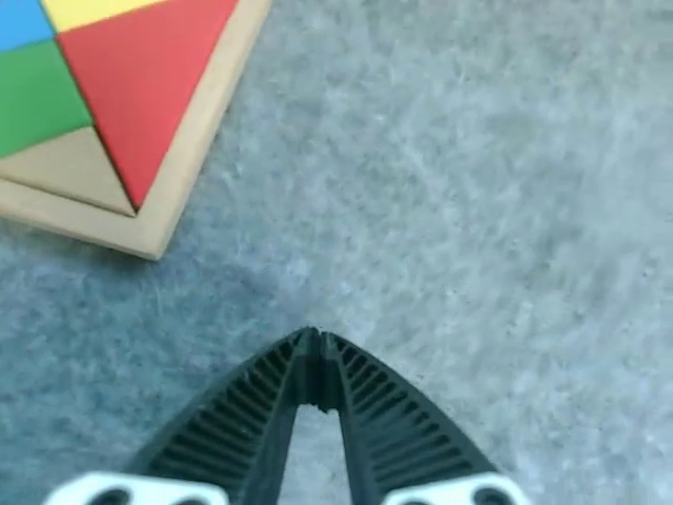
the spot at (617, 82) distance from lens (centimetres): 19.7
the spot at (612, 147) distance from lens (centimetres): 18.7
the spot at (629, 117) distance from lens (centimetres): 19.3
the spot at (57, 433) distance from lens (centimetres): 13.1
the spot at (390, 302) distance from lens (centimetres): 15.6
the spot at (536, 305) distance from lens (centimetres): 16.3
